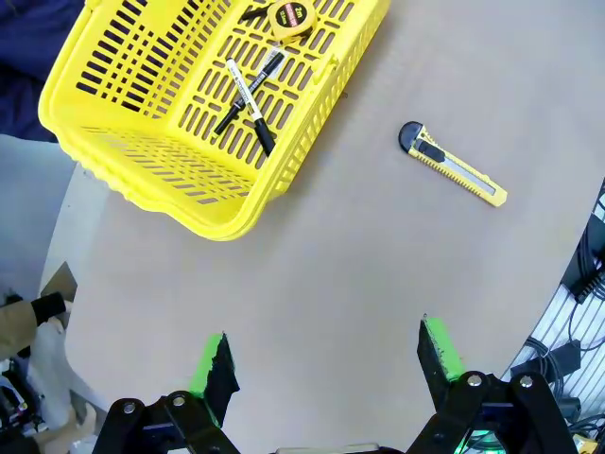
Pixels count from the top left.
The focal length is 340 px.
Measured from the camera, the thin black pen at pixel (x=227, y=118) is 0.39m away.
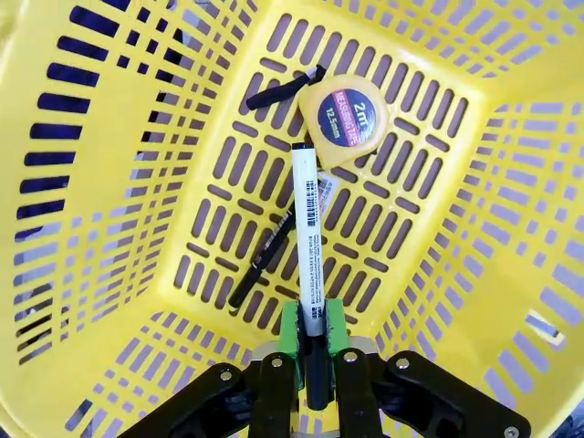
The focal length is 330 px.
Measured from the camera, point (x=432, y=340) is 0.19m away.
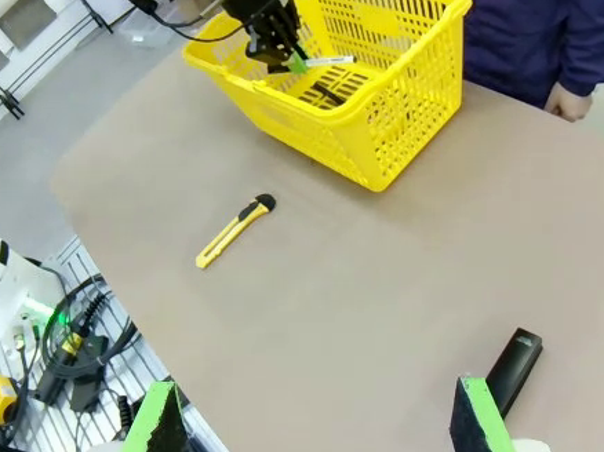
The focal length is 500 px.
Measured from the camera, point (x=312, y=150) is 0.69m away.
